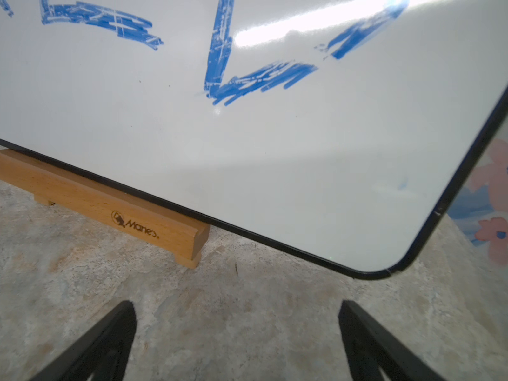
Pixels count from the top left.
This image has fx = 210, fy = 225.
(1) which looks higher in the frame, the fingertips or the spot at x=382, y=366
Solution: The fingertips.
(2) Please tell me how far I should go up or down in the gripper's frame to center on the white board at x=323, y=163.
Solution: Up: 4.8 cm.
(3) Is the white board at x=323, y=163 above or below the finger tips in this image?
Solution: Above.
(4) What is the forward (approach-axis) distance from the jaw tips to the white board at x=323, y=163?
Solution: 4.8 cm.
